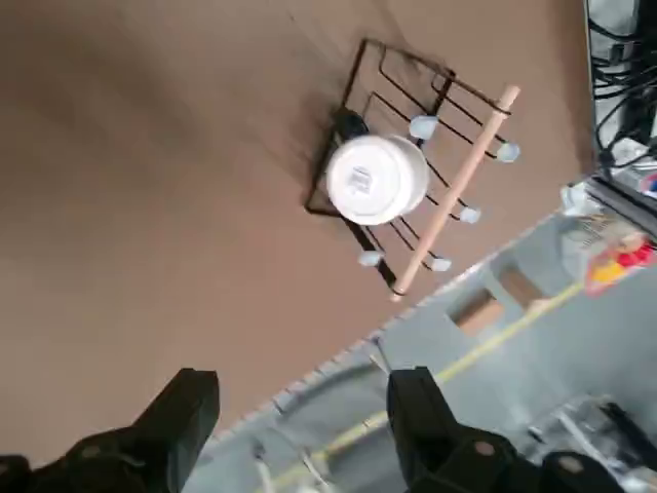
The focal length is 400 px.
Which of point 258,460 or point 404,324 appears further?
point 258,460

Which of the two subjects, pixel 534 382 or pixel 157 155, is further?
pixel 534 382

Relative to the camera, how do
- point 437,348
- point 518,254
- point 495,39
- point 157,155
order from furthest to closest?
1. point 437,348
2. point 518,254
3. point 495,39
4. point 157,155

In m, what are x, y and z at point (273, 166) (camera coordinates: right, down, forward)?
(-0.073, -0.105, 0.499)

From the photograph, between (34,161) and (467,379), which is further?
(467,379)

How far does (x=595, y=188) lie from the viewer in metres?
0.70

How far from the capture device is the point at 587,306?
2782 mm

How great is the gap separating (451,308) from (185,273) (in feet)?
6.29

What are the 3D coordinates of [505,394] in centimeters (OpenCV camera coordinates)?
(145.2, 120.4, 329.5)

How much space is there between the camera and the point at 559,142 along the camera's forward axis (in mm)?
628

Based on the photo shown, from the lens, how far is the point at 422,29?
0.45 metres

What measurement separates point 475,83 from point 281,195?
29.3 cm

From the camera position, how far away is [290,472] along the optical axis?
2978 mm

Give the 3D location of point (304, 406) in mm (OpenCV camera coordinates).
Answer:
(-114, 648, 1651)

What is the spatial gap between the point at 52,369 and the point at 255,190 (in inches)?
16.43

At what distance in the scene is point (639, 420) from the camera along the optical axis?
15.999 ft

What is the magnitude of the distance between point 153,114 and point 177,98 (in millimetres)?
31

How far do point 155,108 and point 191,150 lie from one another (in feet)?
0.19

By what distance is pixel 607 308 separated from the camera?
9.517 feet

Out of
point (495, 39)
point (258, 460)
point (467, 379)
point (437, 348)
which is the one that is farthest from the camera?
point (467, 379)

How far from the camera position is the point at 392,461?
1682 millimetres

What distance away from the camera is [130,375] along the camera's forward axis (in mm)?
652

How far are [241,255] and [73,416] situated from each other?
0.43 m
